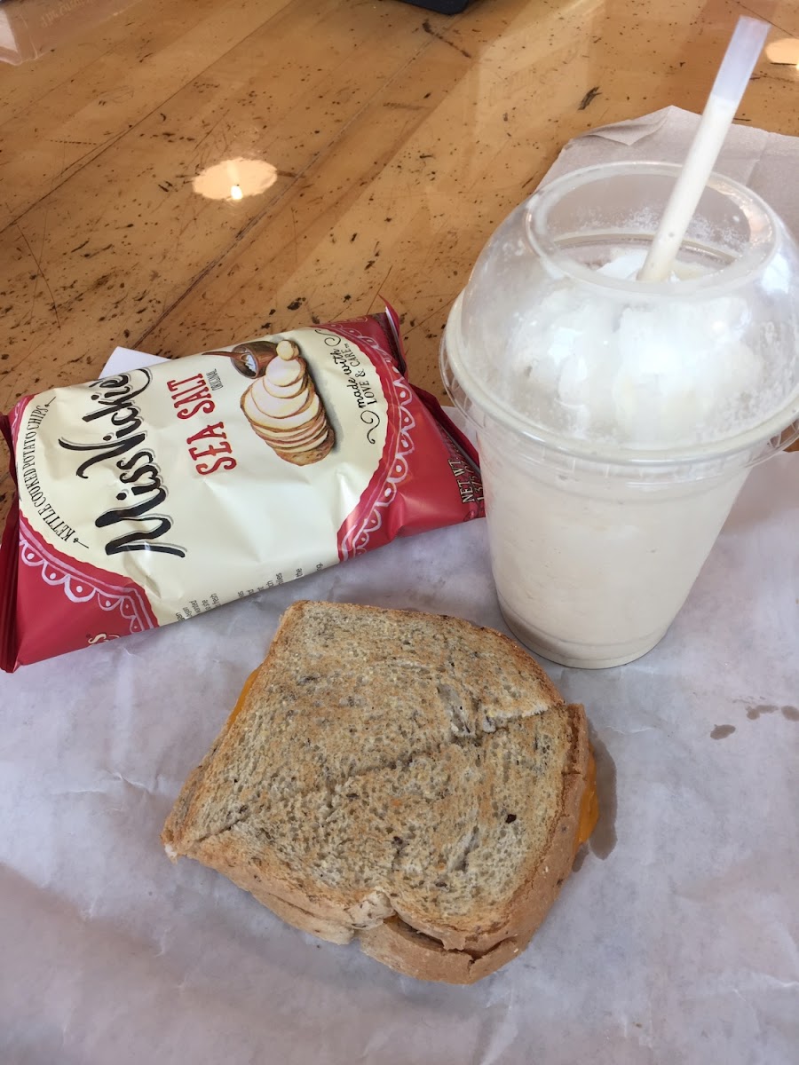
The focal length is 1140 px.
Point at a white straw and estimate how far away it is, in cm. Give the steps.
Location: (704, 145)
Opposite edges: (651, 280), (755, 18)
Apparent span = √((755 − 651)² + (280 − 18)²) = 282 px
Physical span ≈ 6.8 cm
Depth = focal length × physical span ÷ apparent span = 1140 × 6.8 ÷ 282 = 27.5 cm
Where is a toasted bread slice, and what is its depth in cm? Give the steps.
Location: (395, 787)
Opposite edges: (213, 745), (584, 832)
Apparent span = √((584 − 213)² + (832 − 745)²) = 381 px
Physical span ≈ 11.6 cm
Depth = focal length × physical span ÷ apparent span = 1140 × 11.6 ÷ 381 = 34.7 cm
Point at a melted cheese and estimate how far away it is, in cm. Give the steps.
Location: (588, 804)
Opposite edges: (575, 852), (592, 751)
Apparent span = √((592 − 575)² + (852 − 751)²) = 102 px
Physical span ≈ 3.2 cm
Depth = focal length × physical span ÷ apparent span = 1140 × 3.2 ÷ 102 = 35.8 cm
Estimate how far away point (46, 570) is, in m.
0.39
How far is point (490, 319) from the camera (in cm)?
31.6
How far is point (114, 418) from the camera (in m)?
0.41
